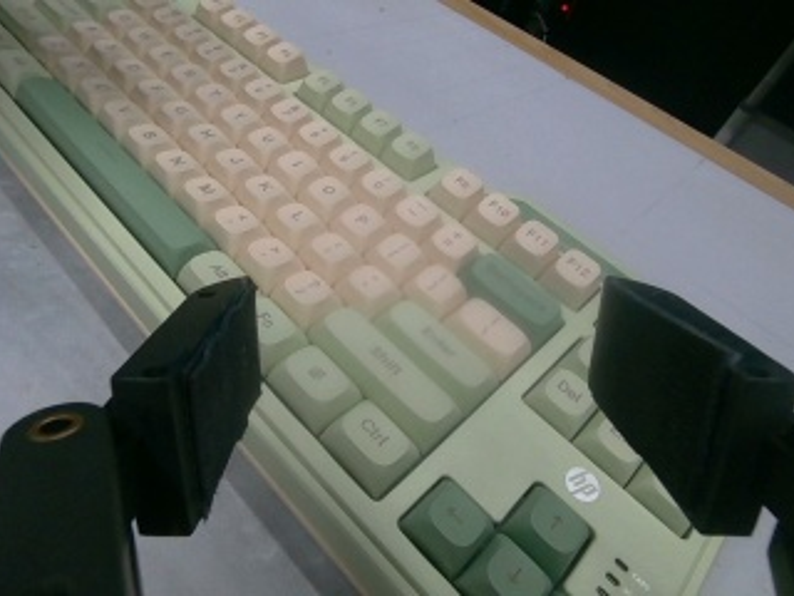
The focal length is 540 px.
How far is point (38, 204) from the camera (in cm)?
20.9
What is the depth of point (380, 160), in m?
0.231
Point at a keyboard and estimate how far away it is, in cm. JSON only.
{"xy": [214, 167], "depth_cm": 20.5}
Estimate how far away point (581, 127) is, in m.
0.369
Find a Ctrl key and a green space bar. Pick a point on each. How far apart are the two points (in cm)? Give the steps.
Ctrl key: at (368, 443), depth ≈ 14.2 cm
Green space bar: at (152, 217), depth ≈ 17.9 cm
Gap in the image plane ≈ 9.8 cm
Depth gap = 17.9 − 14.2 = 3.7 cm
Straight-line distance = √(gap in the image plane² + depth gap²) = √(9.8² + 3.7²) = 10.5 cm
